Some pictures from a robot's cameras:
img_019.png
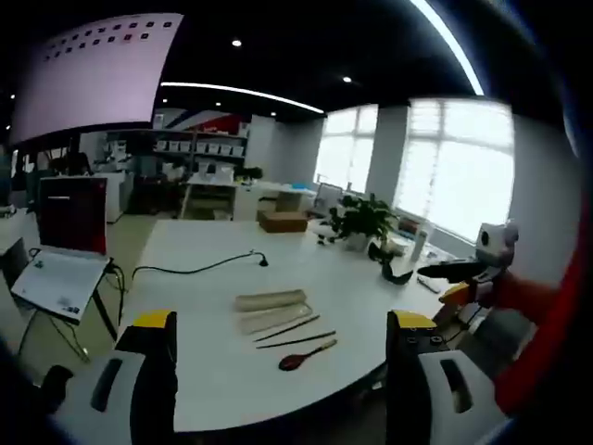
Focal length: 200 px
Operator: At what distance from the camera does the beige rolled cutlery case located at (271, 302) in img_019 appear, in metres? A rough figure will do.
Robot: Estimated at 0.6m.
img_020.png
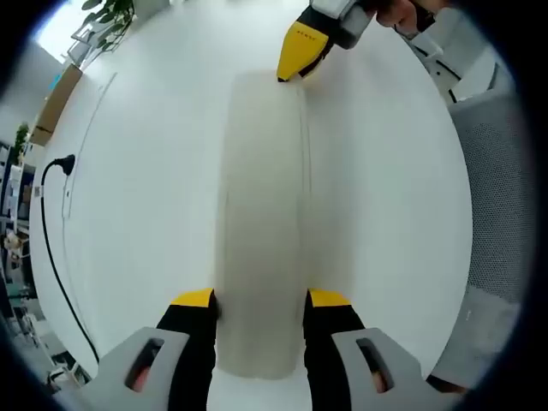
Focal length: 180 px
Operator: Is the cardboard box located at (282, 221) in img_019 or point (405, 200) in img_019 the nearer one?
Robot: It looks like the cardboard box located at (282, 221) in img_019 is nearer.
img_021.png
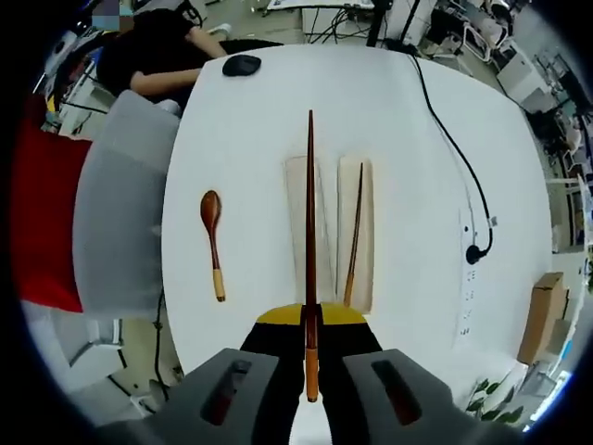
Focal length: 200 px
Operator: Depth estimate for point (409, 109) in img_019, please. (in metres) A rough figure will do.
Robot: It's about 2.4m away.
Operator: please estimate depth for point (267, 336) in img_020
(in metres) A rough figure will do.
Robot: About 0.1m from the camera.
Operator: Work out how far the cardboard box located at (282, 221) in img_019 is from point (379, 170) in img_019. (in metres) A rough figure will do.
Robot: I'd say 2.6m.
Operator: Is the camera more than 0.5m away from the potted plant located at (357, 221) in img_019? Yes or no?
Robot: Yes
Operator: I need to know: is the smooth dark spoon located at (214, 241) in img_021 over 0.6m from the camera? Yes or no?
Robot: No
